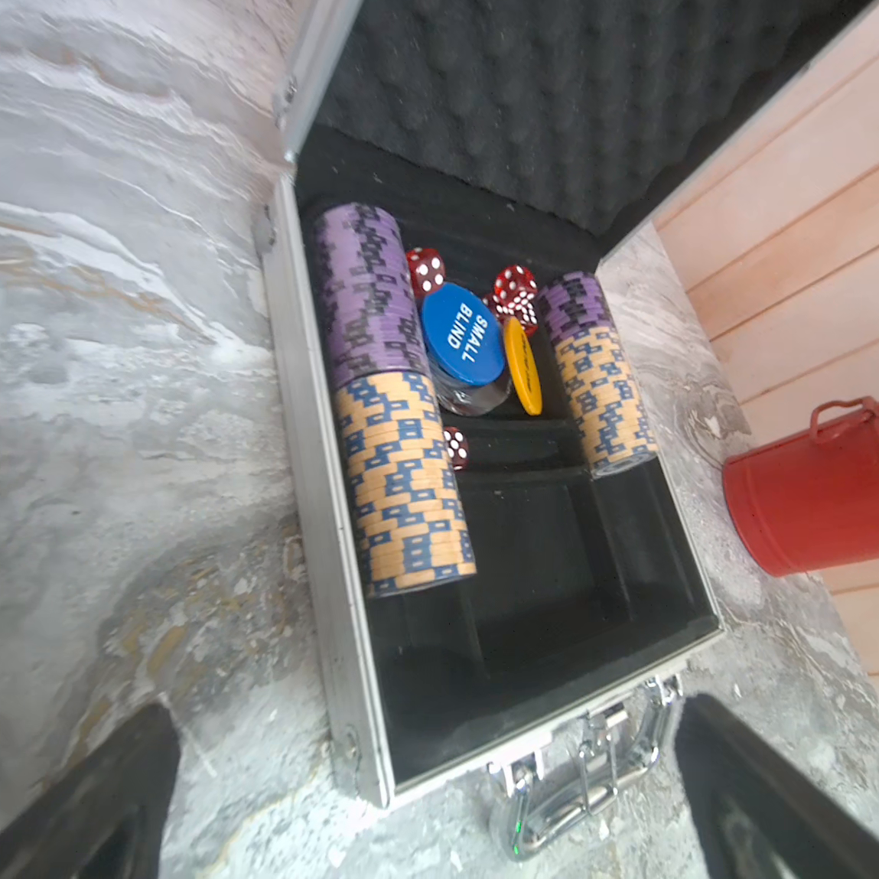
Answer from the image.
The gap from the gripper tips to the red bucket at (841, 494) is around 34.7 centimetres.
